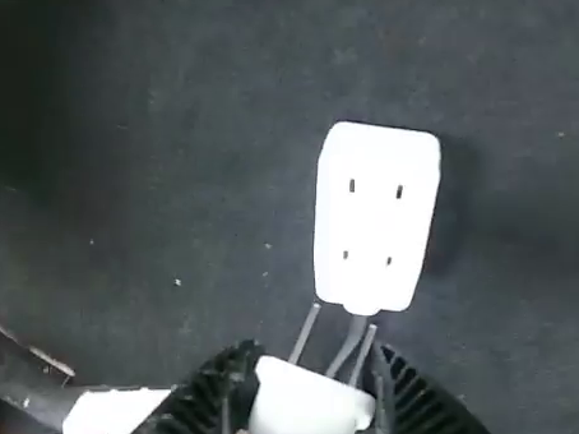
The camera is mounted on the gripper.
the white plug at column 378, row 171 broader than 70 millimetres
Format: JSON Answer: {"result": false}
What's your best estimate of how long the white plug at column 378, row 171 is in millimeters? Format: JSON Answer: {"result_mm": 55}
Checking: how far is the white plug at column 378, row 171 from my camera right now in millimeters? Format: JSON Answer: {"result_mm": 144}
